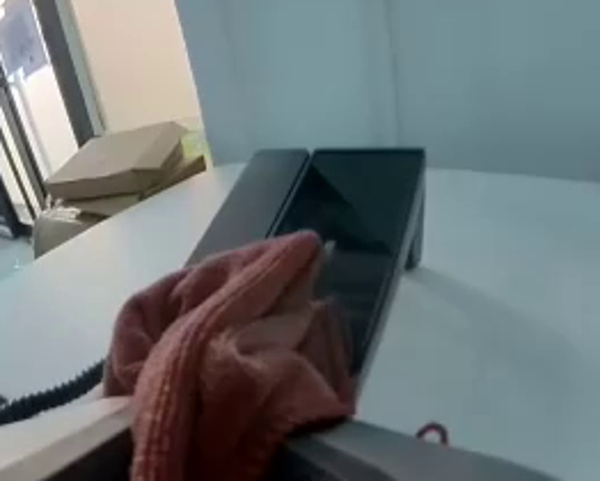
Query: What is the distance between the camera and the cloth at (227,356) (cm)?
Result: Roughly 8.1 centimeters from the viewpoint.
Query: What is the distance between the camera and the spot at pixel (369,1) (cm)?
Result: Roughly 47.1 centimeters from the viewpoint.
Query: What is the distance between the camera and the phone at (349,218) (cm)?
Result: Roughly 19.4 centimeters from the viewpoint.
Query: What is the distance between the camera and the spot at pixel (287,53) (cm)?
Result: Roughly 54.7 centimeters from the viewpoint.
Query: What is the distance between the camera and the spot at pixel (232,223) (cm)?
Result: Roughly 21.2 centimeters from the viewpoint.
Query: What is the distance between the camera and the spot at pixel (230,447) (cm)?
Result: Roughly 7.8 centimeters from the viewpoint.
